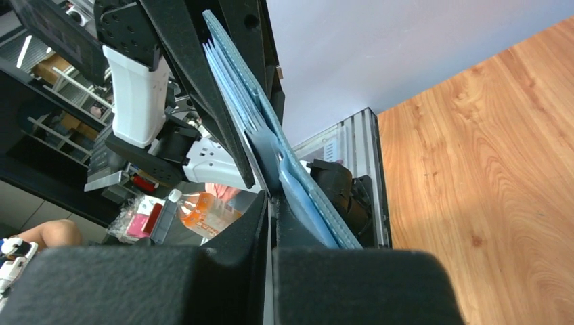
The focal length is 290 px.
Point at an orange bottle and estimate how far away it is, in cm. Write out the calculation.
Location: (206, 214)
Edges: (190, 229), (211, 194)
Apparent size = √((211 − 190)² + (229 − 194)²) = 41 px
Real size ≈ 9.7 cm
Distance = focal length × real size ÷ apparent size = 290 × 9.7 ÷ 41 = 68.6 cm
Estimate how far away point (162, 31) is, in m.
0.148
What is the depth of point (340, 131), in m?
0.724
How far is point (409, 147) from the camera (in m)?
0.548
